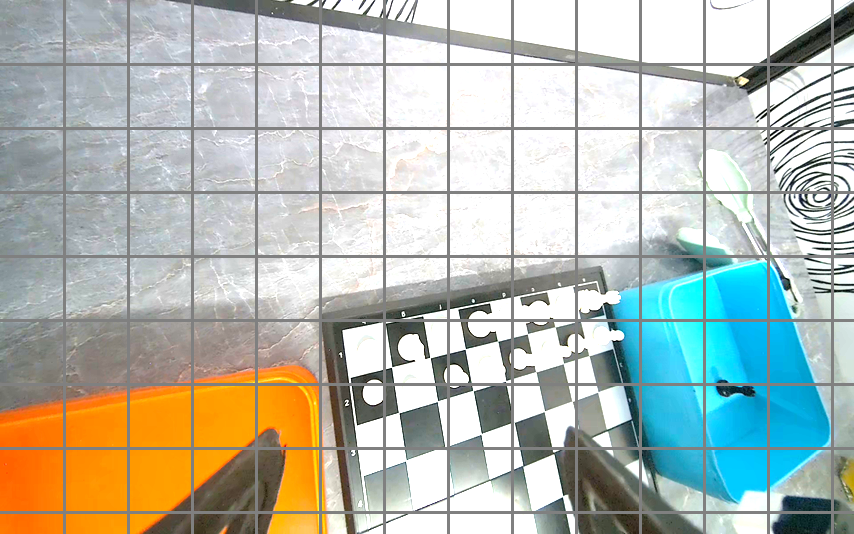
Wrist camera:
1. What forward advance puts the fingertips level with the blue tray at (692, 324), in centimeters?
22.6 centimeters.
